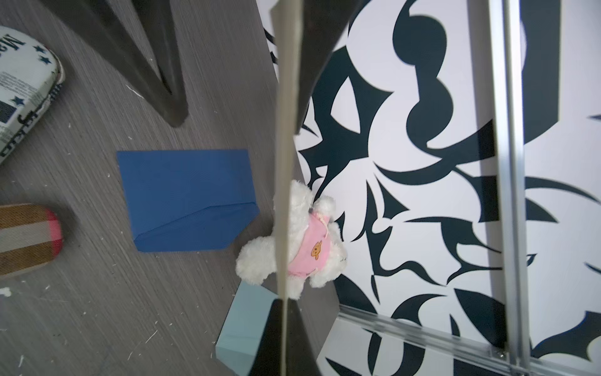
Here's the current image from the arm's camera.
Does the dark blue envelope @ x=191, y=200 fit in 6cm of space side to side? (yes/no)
No.
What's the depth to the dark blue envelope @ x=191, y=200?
33.6cm.
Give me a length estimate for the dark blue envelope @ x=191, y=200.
21.1cm.
